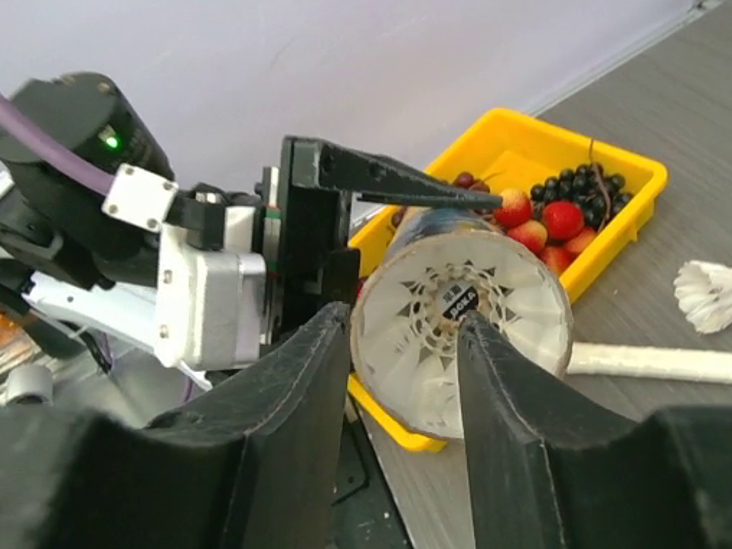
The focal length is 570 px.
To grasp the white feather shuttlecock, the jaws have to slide right.
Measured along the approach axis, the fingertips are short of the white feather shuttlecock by 20.1 centimetres.
